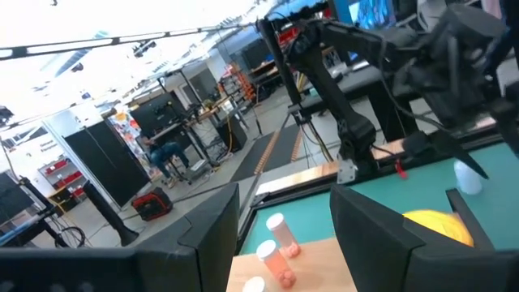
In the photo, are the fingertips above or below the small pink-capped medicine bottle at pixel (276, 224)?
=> above
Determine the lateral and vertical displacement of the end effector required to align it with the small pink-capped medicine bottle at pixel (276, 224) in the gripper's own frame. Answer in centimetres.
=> right 1.0 and down 16.2
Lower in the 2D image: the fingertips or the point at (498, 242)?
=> the point at (498, 242)
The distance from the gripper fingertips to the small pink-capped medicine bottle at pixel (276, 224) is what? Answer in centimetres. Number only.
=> 26.0
